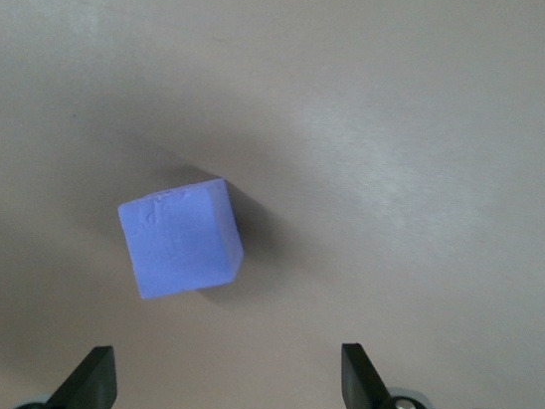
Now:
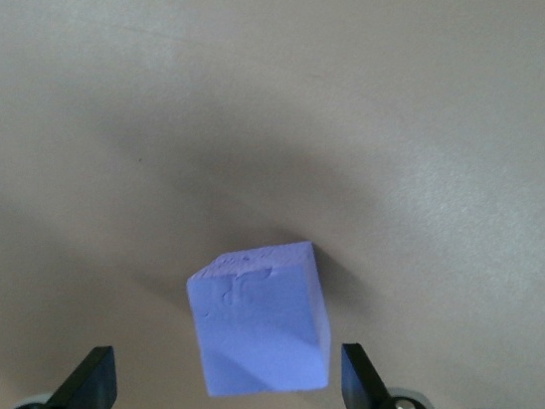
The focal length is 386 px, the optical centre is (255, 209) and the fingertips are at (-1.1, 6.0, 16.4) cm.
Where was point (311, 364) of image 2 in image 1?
[220, 265]
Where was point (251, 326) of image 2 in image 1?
[171, 239]
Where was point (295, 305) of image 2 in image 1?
[204, 219]
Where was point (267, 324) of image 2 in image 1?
[183, 237]
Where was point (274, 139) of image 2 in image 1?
[190, 95]
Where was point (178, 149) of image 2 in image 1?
[107, 105]
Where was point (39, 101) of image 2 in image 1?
out of view
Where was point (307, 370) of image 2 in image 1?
[217, 271]
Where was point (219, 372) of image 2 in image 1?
[148, 278]
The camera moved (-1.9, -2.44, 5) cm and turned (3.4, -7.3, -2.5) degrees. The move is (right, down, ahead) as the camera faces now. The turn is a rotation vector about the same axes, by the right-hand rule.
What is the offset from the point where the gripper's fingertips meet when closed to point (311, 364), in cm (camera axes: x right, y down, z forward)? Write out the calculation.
In image 1: (220, 265)
Lens distortion: small
Corrected for the turn = (220, 265) rotated by (-3.4, 7.3, 2.5) degrees = (266, 288)
Parallax in y = 288 − 364 = -76 px
Pixels from centre = 288 − 209 = 79 px
Depth = (focal length × move down − pixels from centre × move ahead) / parallax = (386 × (-2.44) − 79 × 5) / (-76) = (-941.84 − 395) / (-76) = -1336.84 / (-76) = 17.6 cm
Right of the camera = (x − centre x) × depth / focal length = (311 − 255) × 17.6 / 386 = 2.6 cm
Down from the camera = (y − centre y) × depth / focal length = (364 − 209) × 17.6 / 386 = 7.1 cm
From the fingertips = (right, down, depth) − fingertips = (2.6, 7.1, 17.6) − (-1.1, 6.0, 16.4) = (3.7, 1.1, 1.2) cm
Would the fingertips close on that exact spot? maybe
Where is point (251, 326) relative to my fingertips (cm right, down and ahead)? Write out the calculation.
In image 1: (171, 239)
Lens distortion: small
Corrected for the turn = (171, 239) rotated by (-3.4, 7.3, 2.5) degrees = (219, 259)
Parallax in y = 259 − 326 = -67 px
Pixels from centre = 259 − 209 = 50 px
Depth = (focal length × move down − pixels from centre × move ahead) / parallax = (386 × (-2.44) − 50 × 5) / (-67) = (-941.84 − 250) / (-67) = -1191.84 / (-67) = 17.8 cm
Right of the camera = (x − centre x) × depth / focal length = (251 − 255) × 17.8 / 386 = -0.2 cm
Down from the camera = (y − centre y) × depth / focal length = (326 − 209) × 17.8 / 386 = 5.4 cm
From the fingertips = (right, down, depth) − fingertips = (-0.2, 5.4, 17.8) − (-1.1, 6.0, 16.4) = (0.9, -0.6, 1.4) cm
Would the fingertips close on that exact spot? maybe
